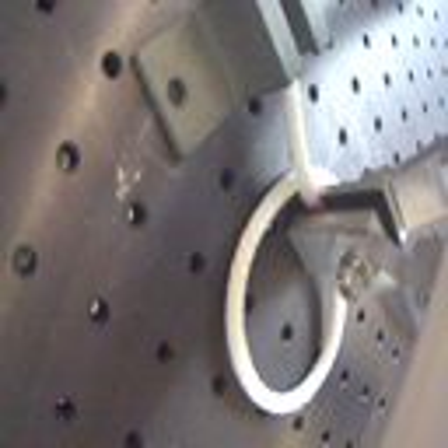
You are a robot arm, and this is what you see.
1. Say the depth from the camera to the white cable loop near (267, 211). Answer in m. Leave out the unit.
0.129
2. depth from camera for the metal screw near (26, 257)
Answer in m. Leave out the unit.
0.099
